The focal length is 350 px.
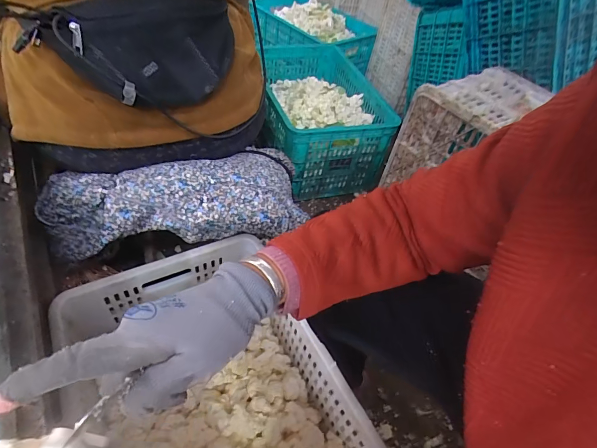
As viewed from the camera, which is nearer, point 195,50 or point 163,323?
point 163,323

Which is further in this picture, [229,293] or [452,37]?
[452,37]

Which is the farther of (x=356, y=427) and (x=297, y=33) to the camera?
(x=297, y=33)

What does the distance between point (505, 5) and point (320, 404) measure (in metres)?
0.933

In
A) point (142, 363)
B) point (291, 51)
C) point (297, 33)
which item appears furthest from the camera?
point (297, 33)

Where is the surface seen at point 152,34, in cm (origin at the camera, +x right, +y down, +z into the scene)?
(-19.5, -25.2, 47.1)

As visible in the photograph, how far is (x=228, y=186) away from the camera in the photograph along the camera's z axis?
59.7cm

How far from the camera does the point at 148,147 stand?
58.9 cm

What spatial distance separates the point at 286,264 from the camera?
0.287 metres

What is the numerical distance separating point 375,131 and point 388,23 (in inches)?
25.86

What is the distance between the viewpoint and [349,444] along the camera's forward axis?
1.808ft

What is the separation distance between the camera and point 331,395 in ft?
1.824

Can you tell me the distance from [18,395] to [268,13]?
188.1 centimetres

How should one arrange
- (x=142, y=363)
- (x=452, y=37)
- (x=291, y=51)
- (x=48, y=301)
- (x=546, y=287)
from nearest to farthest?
(x=546, y=287)
(x=142, y=363)
(x=48, y=301)
(x=452, y=37)
(x=291, y=51)

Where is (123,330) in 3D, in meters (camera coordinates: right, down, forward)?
(-0.112, 0.068, 0.225)

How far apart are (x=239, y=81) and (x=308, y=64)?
0.939 meters

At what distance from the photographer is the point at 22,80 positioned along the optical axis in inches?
20.28

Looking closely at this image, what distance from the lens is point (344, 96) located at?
1.196 m

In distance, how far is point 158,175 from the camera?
0.581 meters

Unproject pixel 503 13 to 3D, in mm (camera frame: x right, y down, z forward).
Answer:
(476, -487, 818)

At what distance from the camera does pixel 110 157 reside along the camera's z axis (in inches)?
22.98

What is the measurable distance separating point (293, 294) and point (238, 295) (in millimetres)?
53

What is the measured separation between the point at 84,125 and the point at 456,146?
64.6 centimetres
